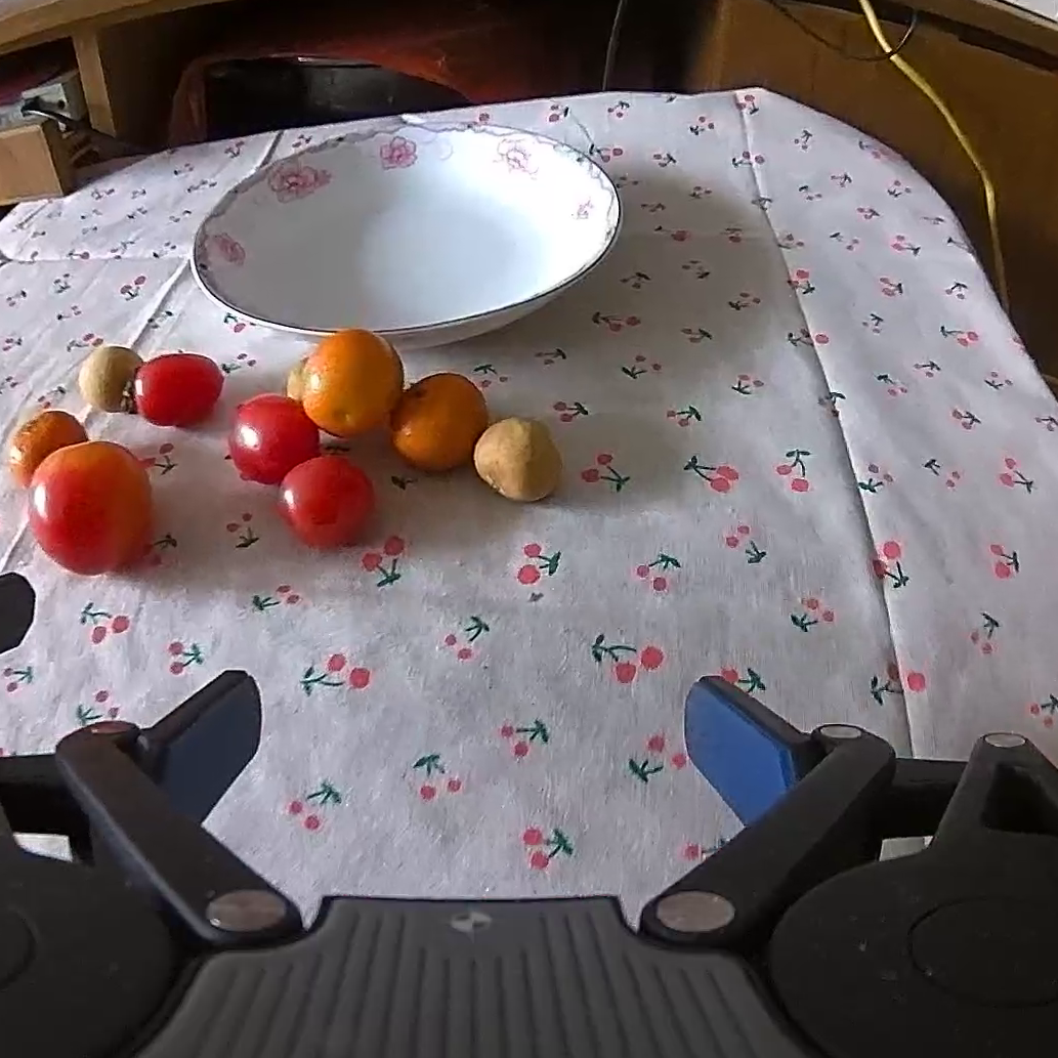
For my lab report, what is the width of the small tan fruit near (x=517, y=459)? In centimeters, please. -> Approximately 2.7cm.
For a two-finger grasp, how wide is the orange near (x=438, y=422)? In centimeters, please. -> Approximately 2.8cm.
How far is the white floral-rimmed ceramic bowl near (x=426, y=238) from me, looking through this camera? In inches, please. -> Approximately 13.3in.
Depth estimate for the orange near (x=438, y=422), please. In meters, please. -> Approximately 0.237m.
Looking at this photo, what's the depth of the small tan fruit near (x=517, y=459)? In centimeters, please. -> Approximately 22.8cm.
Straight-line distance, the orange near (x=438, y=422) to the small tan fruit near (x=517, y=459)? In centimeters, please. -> Approximately 2.8cm.
